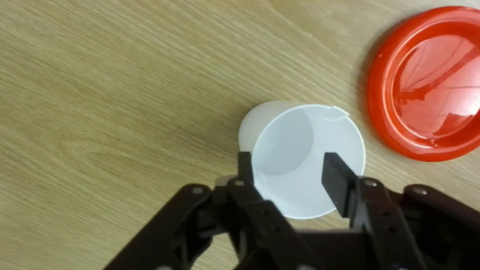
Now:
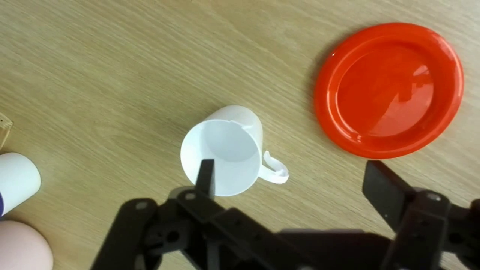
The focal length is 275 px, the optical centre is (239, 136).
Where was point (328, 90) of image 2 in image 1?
[384, 84]
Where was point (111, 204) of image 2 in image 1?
[83, 256]
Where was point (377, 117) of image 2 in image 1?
[432, 114]
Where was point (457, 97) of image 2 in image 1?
out of view
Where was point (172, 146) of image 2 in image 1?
[182, 164]
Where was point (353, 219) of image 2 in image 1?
hidden
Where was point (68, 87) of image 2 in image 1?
[23, 84]
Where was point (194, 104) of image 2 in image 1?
[214, 104]
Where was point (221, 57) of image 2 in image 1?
[254, 43]
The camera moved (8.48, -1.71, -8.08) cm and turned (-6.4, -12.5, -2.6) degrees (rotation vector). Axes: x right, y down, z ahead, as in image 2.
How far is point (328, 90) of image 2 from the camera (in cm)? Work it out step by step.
Same point in image 1: (384, 84)
Lens distortion: small
Without the rotation = (384, 84) rotated by (6.4, 12.5, 2.6) degrees = (482, 49)
Parallax in x = 482 − 328 = 154 px
Pixels from centre = 482 − 239 = 243 px
Depth = (focal length × move right − pixels from centre × move ahead) / parallax = (275 × 8.48 − 243 × (-8.08)) / 154 = (2332 − (-1963.44)) / 154 = 4295.44 / 154 = 27.9 cm
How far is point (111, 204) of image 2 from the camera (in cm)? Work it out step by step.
Same point in image 1: (83, 256)
Lens distortion: small
Without the rotation = (83, 256) rotated by (6.4, 12.5, 2.6) degrees = (155, 207)
Parallax in x = 155 − 111 = 44 px
Pixels from centre = 155 − 239 = -84 px
Depth = (focal length × move right − pixels from centre × move ahead) / parallax = (275 × 8.48 − (-84) × (-8.08)) / 44 = (2332 − 678.72) / 44 = 1653.28 / 44 = 37.6 cm
